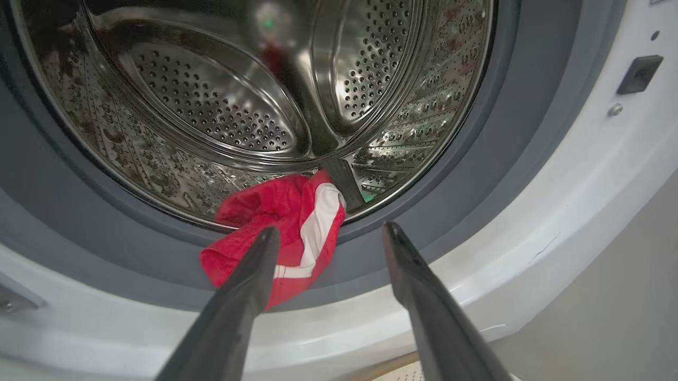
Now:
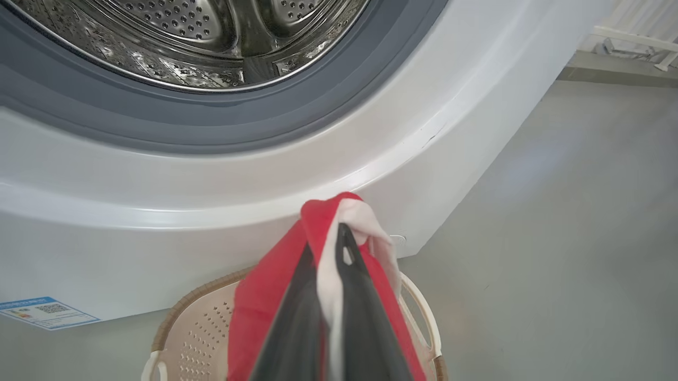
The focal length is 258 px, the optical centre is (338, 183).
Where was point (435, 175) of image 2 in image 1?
[541, 278]
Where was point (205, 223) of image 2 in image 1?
[314, 353]
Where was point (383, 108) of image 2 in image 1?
[484, 236]
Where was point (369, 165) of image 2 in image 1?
[470, 281]
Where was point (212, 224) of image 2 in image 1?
[320, 354]
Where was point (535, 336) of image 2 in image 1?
out of view
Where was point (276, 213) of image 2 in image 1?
[379, 336]
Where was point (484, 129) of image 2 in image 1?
[594, 234]
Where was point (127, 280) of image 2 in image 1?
out of view
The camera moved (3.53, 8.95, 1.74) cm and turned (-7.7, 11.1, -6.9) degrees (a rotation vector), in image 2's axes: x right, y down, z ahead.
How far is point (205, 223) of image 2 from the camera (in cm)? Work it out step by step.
Same point in image 1: (314, 353)
Lens distortion: small
Without the rotation = (314, 353) rotated by (7.7, -11.1, 6.9) degrees = (248, 306)
Parallax in y = 306 - 223 = 83 px
Pixels from centre = 306 - 183 = 123 px
Depth = (focal length * move down - pixels from centre * move ahead) / parallax = (258 * 8.95 - 123 * 1.74) / 83 = (2309.1 - 214.02) / 83 = 2095.08 / 83 = 25.2 cm
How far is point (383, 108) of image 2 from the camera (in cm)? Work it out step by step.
Same point in image 1: (484, 236)
Lens distortion: small
Without the rotation = (484, 236) rotated by (7.7, -11.1, 6.9) degrees = (417, 210)
Parallax in y = 210 - 108 = 102 px
Pixels from centre = 210 - 183 = 27 px
Depth = (focal length * move down - pixels from centre * move ahead) / parallax = (258 * 8.95 - 27 * 1.74) / 102 = (2309.1 - 46.98) / 102 = 2262.12 / 102 = 22.2 cm
